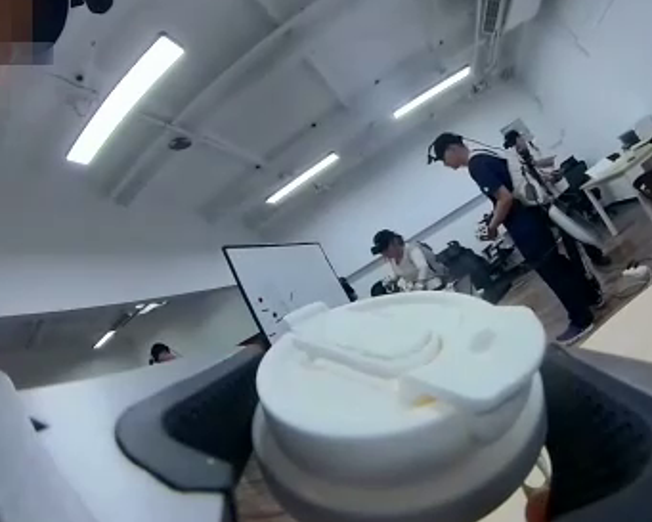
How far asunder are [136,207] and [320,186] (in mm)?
2739

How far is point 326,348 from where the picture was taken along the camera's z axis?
3.89 inches

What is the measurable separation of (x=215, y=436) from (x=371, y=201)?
14.971 ft

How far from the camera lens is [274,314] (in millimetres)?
1777

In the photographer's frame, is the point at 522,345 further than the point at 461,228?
No

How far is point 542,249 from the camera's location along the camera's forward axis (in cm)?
156.0

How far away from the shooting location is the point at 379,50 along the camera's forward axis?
277.3 cm

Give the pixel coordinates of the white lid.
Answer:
(400,412)

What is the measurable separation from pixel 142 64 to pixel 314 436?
2.09m

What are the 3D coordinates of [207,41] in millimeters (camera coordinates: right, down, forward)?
(-1132, -1814, 2059)

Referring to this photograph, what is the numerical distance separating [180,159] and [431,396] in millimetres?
3819

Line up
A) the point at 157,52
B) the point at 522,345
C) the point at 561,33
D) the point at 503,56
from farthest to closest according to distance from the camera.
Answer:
the point at 503,56 > the point at 561,33 > the point at 157,52 > the point at 522,345

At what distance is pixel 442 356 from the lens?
0.09m

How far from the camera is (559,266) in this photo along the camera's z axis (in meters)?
1.55

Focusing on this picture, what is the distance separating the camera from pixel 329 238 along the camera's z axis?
475.5cm

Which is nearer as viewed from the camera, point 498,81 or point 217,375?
point 217,375

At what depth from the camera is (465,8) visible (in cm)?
237.9

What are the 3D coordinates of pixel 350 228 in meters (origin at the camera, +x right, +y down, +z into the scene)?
(0.389, -0.515, 4.610)
